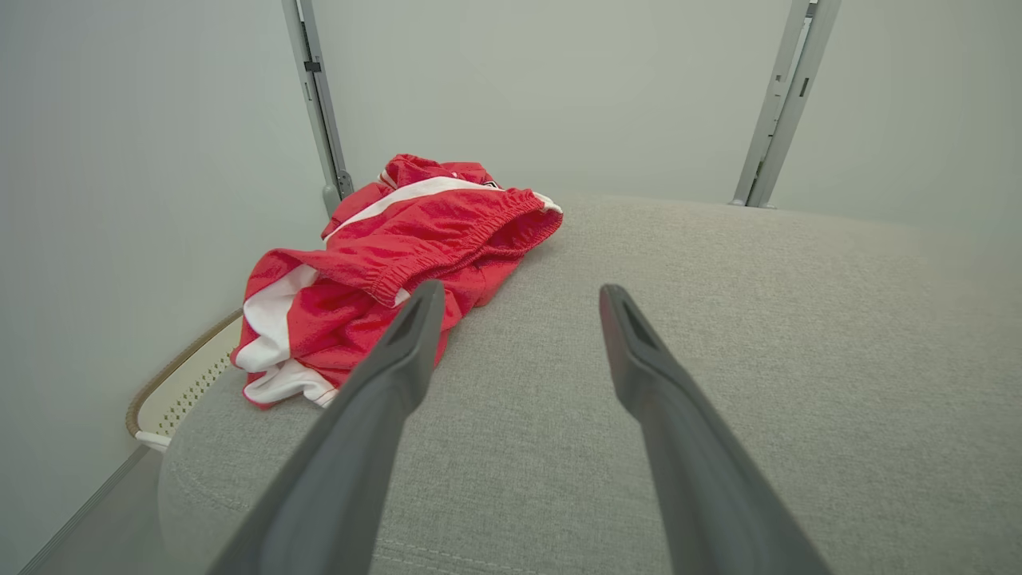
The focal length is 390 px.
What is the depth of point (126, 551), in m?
0.47
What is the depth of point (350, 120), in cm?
93.8
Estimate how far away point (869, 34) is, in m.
0.67
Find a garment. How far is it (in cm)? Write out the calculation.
Pixel: (431, 224)
Edges: (243, 389), (510, 188)
Apparent size = √((510 - 243)² + (389 - 188)²) = 334 px
Real size ≈ 27.8 cm
Distance = focal length × real size / apparent size = 390 × 27.8 / 334 = 32.5 cm
